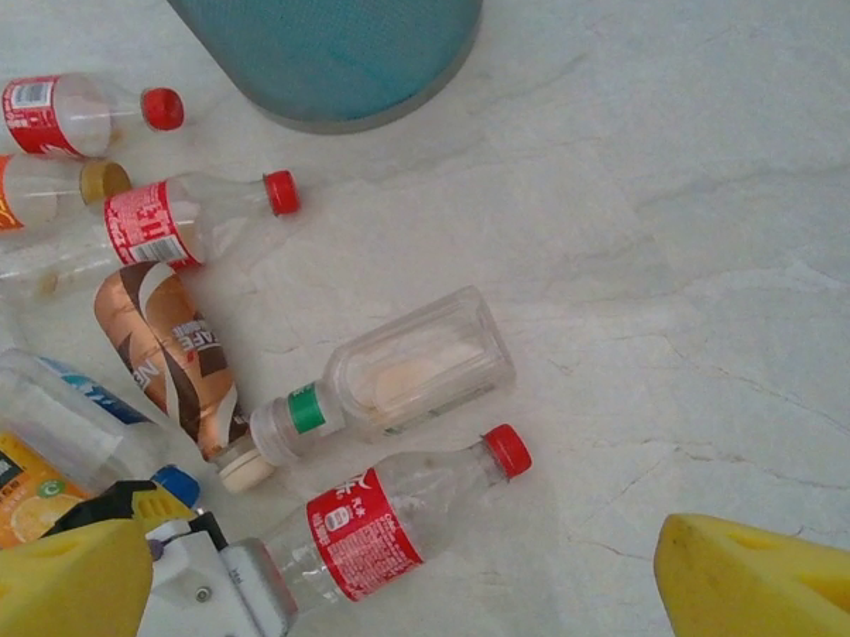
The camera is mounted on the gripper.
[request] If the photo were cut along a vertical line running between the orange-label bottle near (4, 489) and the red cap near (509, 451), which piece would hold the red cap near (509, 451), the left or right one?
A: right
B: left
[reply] A
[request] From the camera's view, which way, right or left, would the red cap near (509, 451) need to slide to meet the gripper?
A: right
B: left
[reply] B
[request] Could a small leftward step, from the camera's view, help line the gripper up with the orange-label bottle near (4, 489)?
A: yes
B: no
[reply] A
